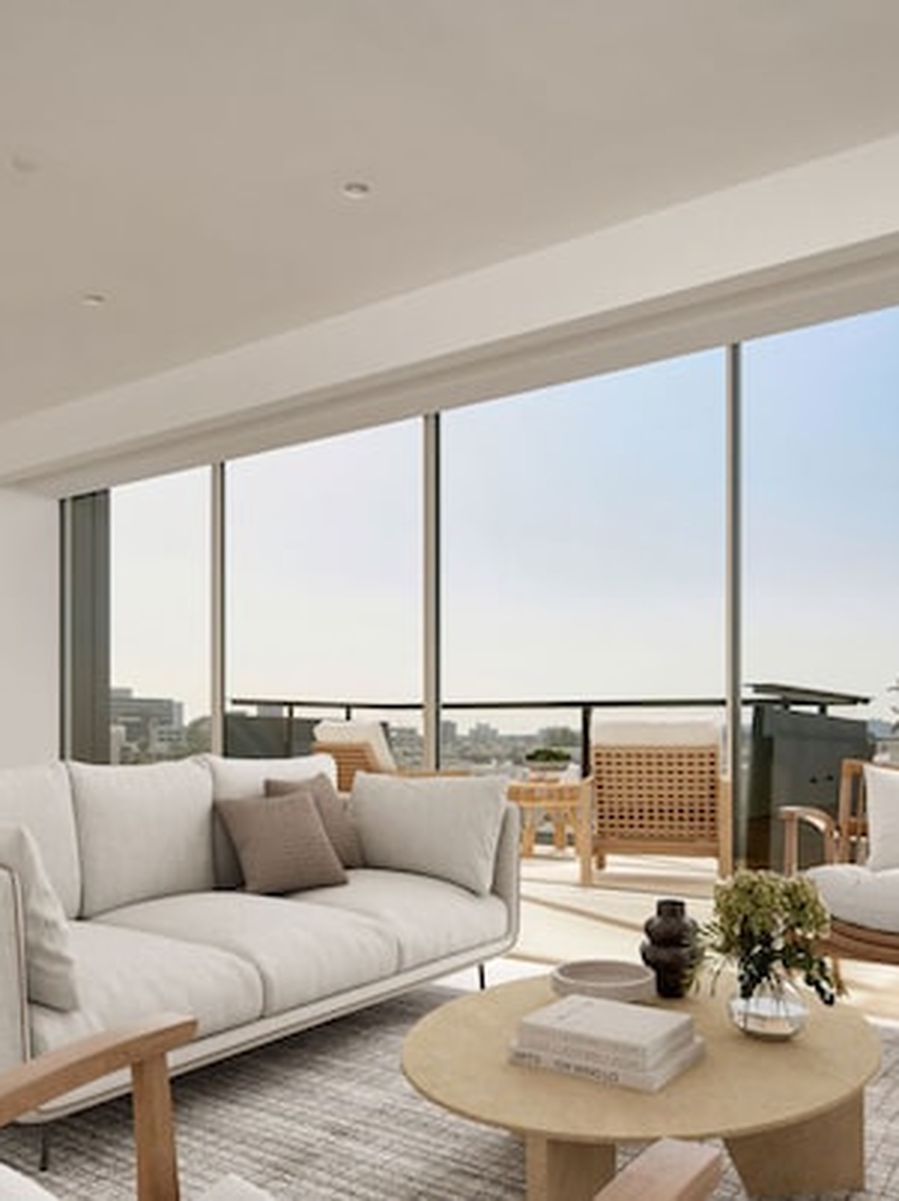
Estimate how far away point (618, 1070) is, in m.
2.068
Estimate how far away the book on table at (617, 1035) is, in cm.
211.1
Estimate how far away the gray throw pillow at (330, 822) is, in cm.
389.1
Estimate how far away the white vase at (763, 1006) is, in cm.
228.9
